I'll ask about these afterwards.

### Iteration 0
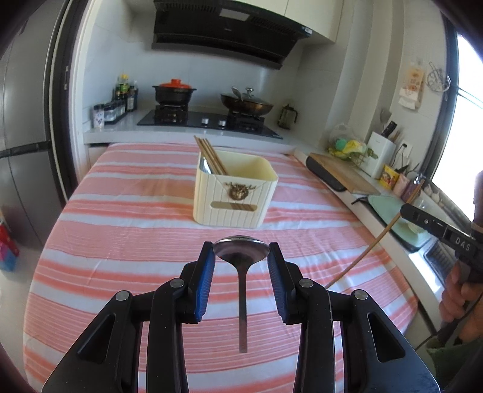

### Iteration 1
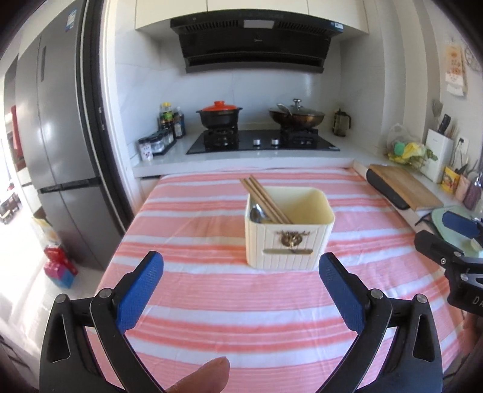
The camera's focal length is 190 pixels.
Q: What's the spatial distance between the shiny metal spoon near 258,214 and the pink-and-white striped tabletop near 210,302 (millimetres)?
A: 199 mm
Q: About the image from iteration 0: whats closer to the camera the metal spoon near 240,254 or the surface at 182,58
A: the metal spoon near 240,254
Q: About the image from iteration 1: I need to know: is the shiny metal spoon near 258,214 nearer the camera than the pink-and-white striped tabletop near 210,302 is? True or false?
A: false
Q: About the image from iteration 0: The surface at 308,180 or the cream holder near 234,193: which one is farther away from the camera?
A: the surface at 308,180
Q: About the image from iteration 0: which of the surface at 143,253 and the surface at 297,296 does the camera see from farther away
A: the surface at 143,253
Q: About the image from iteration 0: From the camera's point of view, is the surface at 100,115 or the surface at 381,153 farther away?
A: the surface at 381,153
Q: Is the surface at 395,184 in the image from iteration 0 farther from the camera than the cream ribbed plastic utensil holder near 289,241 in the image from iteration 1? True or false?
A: true
